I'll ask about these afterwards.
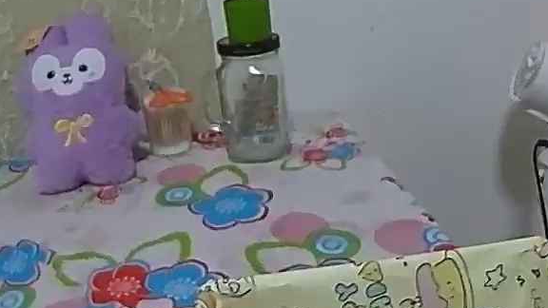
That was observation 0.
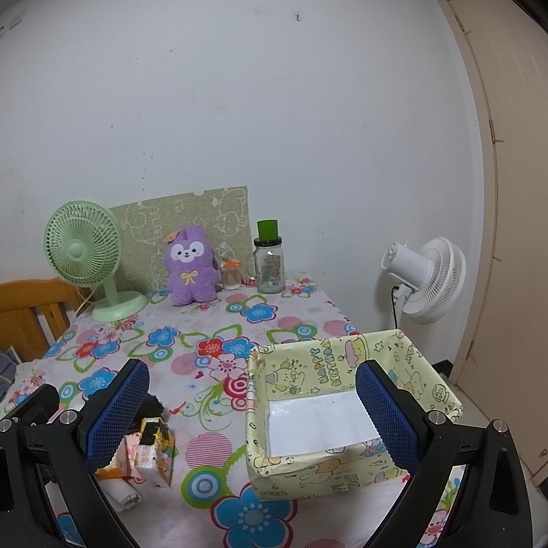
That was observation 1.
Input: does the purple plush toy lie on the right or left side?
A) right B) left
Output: B
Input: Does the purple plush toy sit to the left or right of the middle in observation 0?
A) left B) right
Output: A
